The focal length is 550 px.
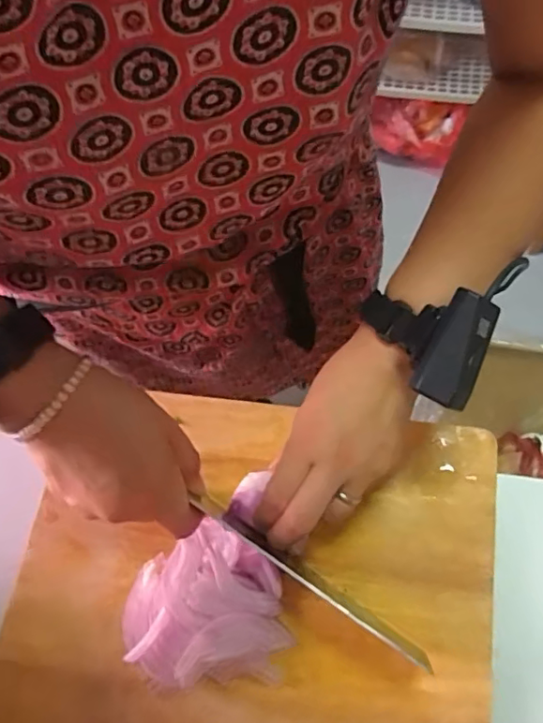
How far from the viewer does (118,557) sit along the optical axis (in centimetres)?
44.9

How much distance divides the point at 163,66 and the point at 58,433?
20.9 centimetres

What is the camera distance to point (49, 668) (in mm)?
429

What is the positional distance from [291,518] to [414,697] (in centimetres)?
15.2

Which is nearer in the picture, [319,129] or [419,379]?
[319,129]

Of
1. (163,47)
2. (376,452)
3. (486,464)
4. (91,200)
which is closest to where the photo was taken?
(163,47)

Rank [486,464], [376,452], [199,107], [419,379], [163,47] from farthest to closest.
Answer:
[486,464] → [376,452] → [419,379] → [199,107] → [163,47]

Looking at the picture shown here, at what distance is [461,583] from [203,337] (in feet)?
0.905

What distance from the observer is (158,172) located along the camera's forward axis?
11.39 inches

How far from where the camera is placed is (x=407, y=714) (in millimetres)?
370

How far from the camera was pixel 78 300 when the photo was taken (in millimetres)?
409

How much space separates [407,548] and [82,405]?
24.7 cm

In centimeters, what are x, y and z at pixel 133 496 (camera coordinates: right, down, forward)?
(-7.7, 7.9, 34.9)

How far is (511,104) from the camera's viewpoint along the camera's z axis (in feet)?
1.024

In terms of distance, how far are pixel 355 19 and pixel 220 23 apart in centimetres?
5.7

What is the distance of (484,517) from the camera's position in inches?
15.78

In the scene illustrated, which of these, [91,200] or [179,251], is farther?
[179,251]

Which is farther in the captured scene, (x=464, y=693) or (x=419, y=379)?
(x=464, y=693)

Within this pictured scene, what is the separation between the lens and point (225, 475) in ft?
1.472

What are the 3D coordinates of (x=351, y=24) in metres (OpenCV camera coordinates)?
(0.035, -0.144, 0.227)

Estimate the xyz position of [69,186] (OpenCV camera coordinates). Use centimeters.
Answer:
(-9.1, -8.3, 27.5)

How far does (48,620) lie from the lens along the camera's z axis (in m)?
0.442

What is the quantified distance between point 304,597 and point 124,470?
16.3cm
